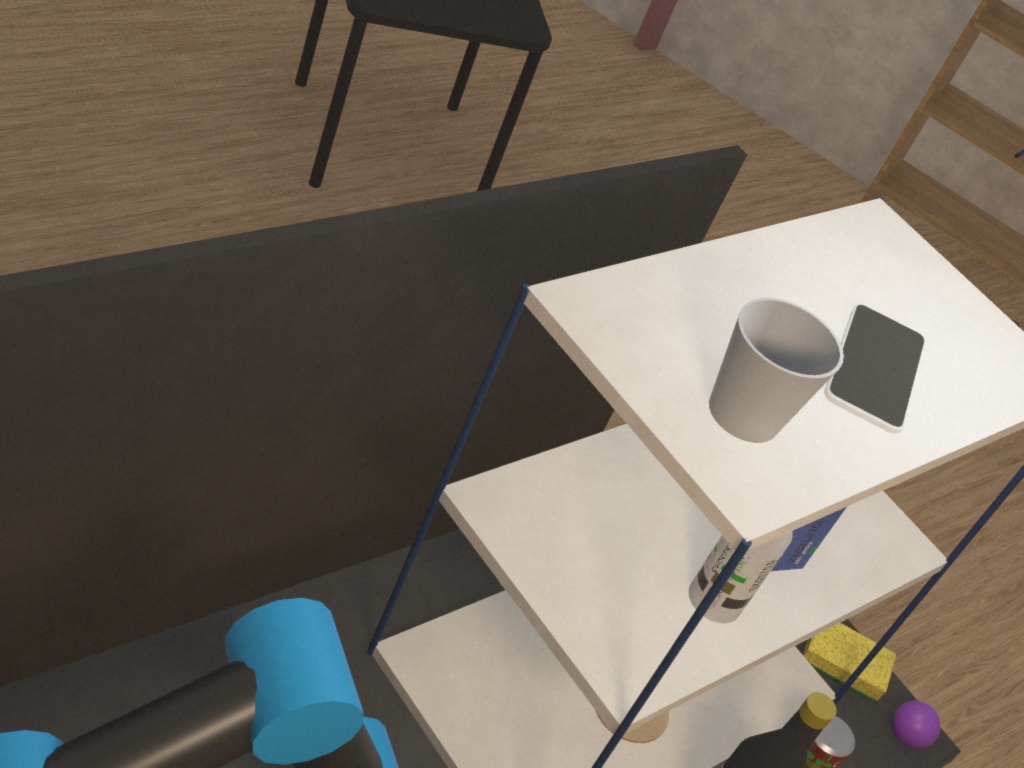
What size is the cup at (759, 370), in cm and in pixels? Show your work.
Actual size ≈ 11.9 cm
Edge pixels: (714, 419), (812, 314)
Apparent size = √((812 − 714)² + (419 − 314)²) = 144 px
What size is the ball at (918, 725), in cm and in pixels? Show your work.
Actual size ≈ 5.6 cm
Edge pixels: (892, 725), (940, 725)
Apparent size = 940 − 892 = 48 px
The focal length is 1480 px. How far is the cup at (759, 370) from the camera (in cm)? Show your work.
Distance = focal length × actual size / apparent size = 1480 × 11.9 / 144 = 122.3 cm
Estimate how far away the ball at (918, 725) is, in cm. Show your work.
Distance = focal length × actual size / apparent size = 1480 × 5.6 / 48 = 172.7 cm
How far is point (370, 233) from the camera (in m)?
1.561
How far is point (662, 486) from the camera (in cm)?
155.5
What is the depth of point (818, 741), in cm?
158.1
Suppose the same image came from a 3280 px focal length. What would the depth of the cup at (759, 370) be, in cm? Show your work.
Distance = focal length × actual size / apparent size = 3280 × 11.9 / 144 = 271.1 cm
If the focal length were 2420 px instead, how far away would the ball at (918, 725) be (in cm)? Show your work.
Distance = focal length × actual size / apparent size = 2420 × 5.6 / 48 = 282.3 cm
